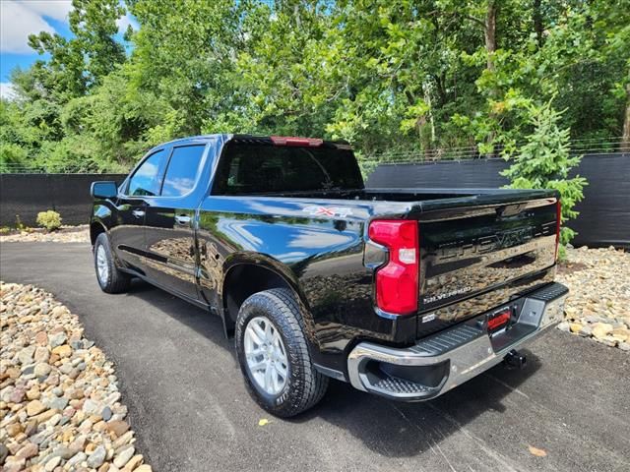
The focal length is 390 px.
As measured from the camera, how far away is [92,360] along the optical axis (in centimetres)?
339

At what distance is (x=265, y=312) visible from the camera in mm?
2418

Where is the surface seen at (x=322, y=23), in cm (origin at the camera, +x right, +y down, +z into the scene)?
(27, -778, 1425)

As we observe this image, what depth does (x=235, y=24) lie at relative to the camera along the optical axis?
18.4 meters

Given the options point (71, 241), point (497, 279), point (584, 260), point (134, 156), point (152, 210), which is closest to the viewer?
point (497, 279)

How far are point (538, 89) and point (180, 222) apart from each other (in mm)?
9192

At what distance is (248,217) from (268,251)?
33cm

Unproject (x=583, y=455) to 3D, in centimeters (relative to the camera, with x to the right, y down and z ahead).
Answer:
(146, 119, 212)

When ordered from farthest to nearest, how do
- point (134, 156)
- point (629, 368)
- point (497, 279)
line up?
point (134, 156) → point (629, 368) → point (497, 279)

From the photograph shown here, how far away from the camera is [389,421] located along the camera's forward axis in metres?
2.45

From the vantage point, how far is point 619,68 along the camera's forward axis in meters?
10.8

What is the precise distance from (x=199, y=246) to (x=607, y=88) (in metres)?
13.9

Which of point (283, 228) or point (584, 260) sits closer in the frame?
point (283, 228)

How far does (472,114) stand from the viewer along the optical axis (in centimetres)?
1285

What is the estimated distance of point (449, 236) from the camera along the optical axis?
1.95 m

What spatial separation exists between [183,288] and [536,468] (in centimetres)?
283

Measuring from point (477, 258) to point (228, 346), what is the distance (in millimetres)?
2381

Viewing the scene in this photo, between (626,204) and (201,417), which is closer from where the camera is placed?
(201,417)

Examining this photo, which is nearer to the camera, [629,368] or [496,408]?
[496,408]

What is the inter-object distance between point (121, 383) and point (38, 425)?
55 centimetres

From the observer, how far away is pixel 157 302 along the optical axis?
191 inches

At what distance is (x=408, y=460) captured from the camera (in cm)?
211

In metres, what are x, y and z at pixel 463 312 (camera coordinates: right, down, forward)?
(0.80, 0.41, 2.12)
